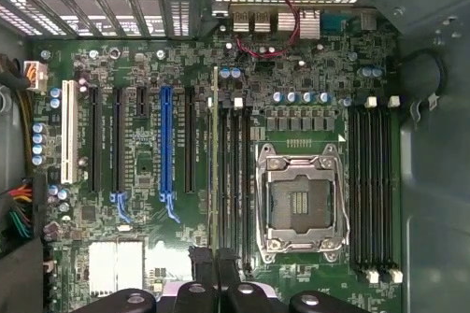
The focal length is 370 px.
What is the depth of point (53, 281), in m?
0.312
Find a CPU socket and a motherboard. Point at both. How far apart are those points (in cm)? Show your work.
CPU socket: at (301, 206), depth ≈ 31.9 cm
Motherboard: at (176, 146), depth ≈ 32.1 cm
Difference across the image ≈ 12.1 cm
Depth difference = 32.1 − 31.9 = 0.2 cm
Distance = √(difference across the image² + depth difference²) = √(12.1² + 0.2²) = 12.1 cm
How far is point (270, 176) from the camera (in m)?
0.316
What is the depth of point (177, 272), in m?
0.316
